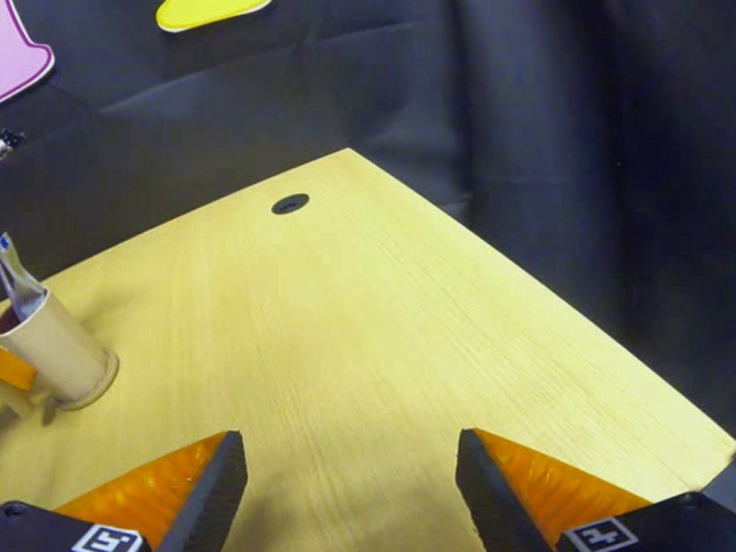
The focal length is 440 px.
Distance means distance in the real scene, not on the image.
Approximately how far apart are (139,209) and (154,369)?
369mm

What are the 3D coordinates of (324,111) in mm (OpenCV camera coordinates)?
(-63, -284, 607)

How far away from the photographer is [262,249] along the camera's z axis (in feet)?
1.555

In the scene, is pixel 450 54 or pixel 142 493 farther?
pixel 450 54

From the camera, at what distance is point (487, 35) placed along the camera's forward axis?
0.488 meters

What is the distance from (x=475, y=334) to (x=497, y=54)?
45.4 cm

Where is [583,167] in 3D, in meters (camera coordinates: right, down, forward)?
(0.297, -0.164, 0.516)

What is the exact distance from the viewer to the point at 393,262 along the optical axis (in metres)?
0.390

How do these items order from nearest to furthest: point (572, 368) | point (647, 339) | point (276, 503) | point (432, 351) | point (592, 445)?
1. point (592, 445)
2. point (276, 503)
3. point (572, 368)
4. point (432, 351)
5. point (647, 339)

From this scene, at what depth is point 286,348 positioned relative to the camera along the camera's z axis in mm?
330

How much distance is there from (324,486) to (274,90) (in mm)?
566

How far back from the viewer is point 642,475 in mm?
165

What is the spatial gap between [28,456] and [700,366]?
31.00 inches

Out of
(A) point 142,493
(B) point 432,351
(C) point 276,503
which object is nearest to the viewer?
(A) point 142,493

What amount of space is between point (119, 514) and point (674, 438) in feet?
0.835

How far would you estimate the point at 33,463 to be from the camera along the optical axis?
257 mm

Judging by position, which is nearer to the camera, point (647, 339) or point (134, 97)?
point (134, 97)

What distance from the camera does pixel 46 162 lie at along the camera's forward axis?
0.469m

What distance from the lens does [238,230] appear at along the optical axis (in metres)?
0.531

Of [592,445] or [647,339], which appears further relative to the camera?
[647,339]

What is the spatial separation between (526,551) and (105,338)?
1.524 feet

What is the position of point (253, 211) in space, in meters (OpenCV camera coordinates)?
(-0.158, -0.101, 0.570)

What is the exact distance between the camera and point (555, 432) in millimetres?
209
